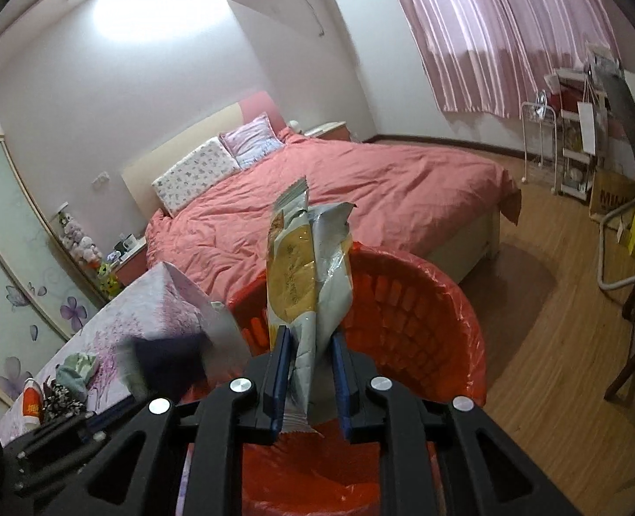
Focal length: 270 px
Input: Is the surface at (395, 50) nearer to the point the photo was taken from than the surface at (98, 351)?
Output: no
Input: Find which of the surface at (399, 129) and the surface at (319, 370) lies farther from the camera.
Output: surface at (399, 129)
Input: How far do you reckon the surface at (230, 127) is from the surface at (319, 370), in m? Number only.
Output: 2.30
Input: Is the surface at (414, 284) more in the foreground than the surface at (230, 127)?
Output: yes
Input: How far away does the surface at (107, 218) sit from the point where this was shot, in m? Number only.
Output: 1.74
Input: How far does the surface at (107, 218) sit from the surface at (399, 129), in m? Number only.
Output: 2.91
